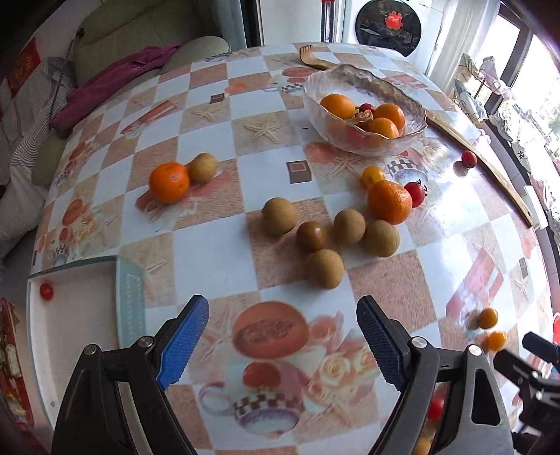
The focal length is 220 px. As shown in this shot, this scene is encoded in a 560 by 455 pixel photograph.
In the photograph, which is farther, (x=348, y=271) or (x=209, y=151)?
(x=209, y=151)

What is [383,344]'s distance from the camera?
0.075 meters

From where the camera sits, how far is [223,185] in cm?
18.3

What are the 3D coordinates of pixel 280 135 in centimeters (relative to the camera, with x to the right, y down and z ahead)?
(-0.2, -10.6, 20.4)

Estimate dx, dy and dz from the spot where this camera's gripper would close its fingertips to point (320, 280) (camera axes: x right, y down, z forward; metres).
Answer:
(0.025, -0.008, 0.004)

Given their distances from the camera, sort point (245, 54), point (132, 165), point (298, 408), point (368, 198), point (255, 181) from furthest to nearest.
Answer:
point (245, 54) → point (132, 165) → point (255, 181) → point (368, 198) → point (298, 408)

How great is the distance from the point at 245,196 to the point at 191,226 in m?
0.053

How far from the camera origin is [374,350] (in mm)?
84

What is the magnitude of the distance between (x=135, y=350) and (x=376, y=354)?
0.331 feet

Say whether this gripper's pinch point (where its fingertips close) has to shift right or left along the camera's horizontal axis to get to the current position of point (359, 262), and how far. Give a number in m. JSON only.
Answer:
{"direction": "right", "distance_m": 0.058}

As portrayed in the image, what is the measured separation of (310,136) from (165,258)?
0.180 metres

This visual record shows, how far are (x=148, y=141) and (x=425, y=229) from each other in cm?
32.4

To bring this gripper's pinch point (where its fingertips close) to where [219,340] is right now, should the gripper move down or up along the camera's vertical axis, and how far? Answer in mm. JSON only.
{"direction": "down", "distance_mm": 37}

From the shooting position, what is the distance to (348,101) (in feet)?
0.588

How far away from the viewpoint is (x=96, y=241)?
0.169 meters

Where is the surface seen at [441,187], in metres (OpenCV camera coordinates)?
(0.168, -0.055, 0.177)

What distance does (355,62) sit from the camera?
0.275 metres

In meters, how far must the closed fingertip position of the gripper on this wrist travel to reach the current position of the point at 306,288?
0.025

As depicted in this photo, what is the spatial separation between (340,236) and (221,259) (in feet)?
0.293

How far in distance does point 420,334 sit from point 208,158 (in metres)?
0.225

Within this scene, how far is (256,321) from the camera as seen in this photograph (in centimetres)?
14.1

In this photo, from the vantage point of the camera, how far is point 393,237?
0.448 feet

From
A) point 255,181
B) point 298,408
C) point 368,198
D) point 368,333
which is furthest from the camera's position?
point 255,181

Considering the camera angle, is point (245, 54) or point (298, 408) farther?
point (245, 54)

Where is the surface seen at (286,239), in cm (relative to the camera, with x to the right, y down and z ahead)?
(0.3, 0.1, 16.3)

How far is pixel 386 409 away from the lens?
110mm

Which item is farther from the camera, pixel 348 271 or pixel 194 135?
pixel 194 135
